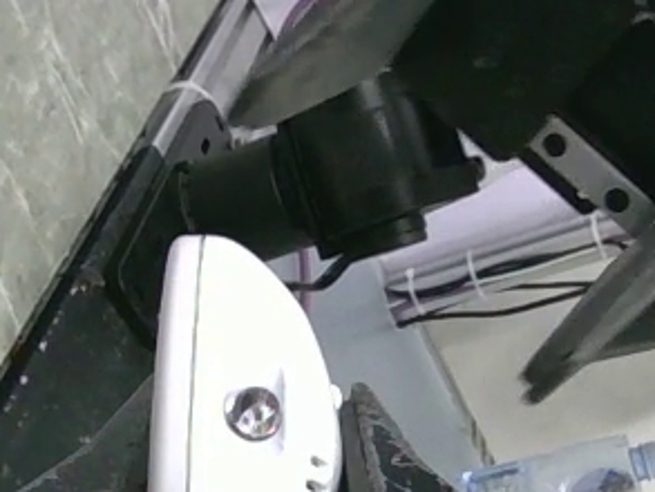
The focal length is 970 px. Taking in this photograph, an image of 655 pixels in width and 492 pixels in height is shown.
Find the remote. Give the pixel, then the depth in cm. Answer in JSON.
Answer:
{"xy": [244, 481], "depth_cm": 9.0}

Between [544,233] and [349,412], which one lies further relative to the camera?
[544,233]

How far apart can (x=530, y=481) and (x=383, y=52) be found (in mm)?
731

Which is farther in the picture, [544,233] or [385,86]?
[544,233]

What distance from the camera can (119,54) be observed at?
0.522m

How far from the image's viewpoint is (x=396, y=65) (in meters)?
0.232

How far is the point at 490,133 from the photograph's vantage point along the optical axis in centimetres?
22.9

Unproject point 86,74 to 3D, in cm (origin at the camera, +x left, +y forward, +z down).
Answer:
(12.0, 47.9, -8.4)

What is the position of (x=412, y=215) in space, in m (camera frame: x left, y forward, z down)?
(-0.039, 0.452, -0.014)

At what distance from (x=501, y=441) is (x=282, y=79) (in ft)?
2.896

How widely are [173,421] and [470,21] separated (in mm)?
156

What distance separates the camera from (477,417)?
100.1cm

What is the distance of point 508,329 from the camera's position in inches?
37.85

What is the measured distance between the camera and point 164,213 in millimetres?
484

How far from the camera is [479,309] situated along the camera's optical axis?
816mm

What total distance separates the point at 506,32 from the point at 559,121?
2.5cm

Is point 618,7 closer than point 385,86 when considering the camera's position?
Yes

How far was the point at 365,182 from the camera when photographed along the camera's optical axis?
0.447 metres
